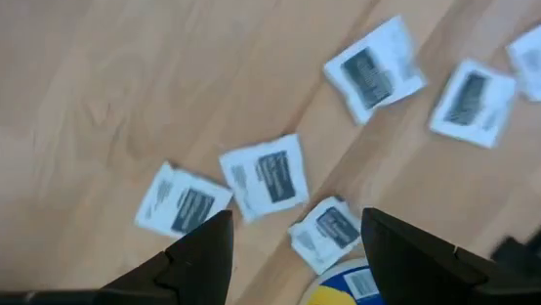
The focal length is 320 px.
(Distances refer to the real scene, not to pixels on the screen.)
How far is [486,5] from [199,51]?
188mm

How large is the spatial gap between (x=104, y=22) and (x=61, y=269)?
17.6cm

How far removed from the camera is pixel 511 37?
21.6cm

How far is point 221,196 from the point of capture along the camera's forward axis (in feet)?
0.726

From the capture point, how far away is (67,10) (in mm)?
183

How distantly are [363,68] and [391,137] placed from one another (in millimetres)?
53

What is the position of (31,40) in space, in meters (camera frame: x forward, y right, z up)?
(0.185, -0.141, 0.066)

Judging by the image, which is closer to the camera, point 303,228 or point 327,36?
point 327,36

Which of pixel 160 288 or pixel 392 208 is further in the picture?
pixel 392 208

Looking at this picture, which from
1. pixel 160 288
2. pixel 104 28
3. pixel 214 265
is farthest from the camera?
pixel 104 28

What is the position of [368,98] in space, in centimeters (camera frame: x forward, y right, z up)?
(21.4, 6.6, 3.6)

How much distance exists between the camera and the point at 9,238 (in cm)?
21.5

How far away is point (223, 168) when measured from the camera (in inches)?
8.55

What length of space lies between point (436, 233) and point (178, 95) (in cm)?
22.1

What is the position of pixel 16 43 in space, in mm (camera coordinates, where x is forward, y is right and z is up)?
(185, -150, 64)

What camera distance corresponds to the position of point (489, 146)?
0.234m

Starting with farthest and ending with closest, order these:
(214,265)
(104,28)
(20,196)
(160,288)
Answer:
(20,196) > (104,28) > (214,265) > (160,288)

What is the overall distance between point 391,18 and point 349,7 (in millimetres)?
29

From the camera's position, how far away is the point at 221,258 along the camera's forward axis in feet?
0.283

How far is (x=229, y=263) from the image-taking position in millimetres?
96

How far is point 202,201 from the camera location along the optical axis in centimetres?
22.1

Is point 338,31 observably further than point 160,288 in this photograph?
Yes

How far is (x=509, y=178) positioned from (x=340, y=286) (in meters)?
0.157
